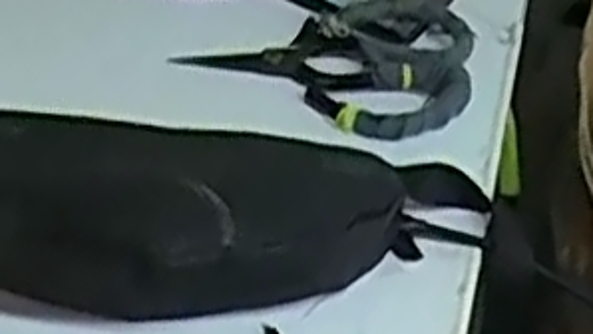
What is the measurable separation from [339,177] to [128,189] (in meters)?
0.113

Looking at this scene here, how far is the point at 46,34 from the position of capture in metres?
0.765

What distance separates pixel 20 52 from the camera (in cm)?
76.1

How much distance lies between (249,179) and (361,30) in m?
0.178

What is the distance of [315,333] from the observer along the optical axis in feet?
1.904

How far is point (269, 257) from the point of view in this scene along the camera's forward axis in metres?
0.542

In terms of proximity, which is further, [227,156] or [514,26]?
[514,26]

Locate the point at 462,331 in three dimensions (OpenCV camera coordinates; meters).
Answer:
(0.082, 0.081, 0.582)

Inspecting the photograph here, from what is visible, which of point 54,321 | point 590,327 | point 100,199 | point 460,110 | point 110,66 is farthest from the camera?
point 590,327

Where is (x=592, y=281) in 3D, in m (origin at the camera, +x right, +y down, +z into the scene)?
(0.205, 0.079, 0.816)

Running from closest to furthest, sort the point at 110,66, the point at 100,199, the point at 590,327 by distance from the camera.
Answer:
the point at 100,199 → the point at 110,66 → the point at 590,327

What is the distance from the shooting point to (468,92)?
673mm

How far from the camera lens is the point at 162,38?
2.441ft

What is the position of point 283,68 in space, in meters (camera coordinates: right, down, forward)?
(-0.008, -0.060, 0.715)

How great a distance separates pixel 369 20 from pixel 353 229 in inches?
7.90

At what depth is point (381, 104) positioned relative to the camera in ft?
2.241

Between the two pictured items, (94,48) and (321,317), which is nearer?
(321,317)

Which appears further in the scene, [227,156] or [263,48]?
[263,48]

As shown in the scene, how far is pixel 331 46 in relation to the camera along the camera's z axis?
0.708 metres

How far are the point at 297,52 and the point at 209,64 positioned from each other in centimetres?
5.8

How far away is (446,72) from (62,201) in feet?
0.827

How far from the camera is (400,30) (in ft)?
2.359

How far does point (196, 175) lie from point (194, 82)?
168mm
